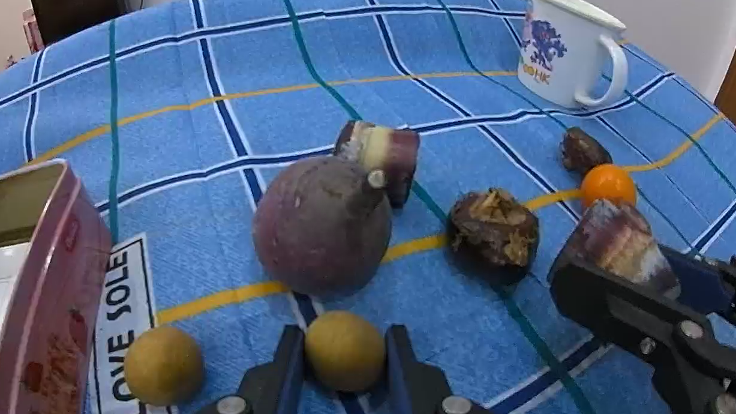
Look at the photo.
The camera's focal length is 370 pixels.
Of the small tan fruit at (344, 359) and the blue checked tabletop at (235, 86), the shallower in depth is the small tan fruit.
